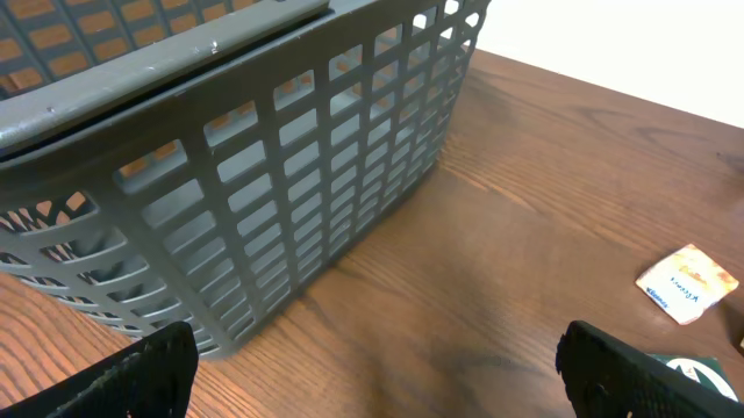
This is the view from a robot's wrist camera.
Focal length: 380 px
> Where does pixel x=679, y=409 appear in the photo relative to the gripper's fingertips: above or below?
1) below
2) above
1
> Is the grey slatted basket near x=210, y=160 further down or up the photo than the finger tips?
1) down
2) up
2
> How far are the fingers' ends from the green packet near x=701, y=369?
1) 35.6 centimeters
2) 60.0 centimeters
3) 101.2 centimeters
1
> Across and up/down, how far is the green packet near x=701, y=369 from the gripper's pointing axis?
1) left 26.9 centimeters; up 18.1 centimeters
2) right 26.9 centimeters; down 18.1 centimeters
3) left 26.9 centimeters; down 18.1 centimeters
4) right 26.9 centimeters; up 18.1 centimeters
2
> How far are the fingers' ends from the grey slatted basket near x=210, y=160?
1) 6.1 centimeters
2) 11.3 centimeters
2
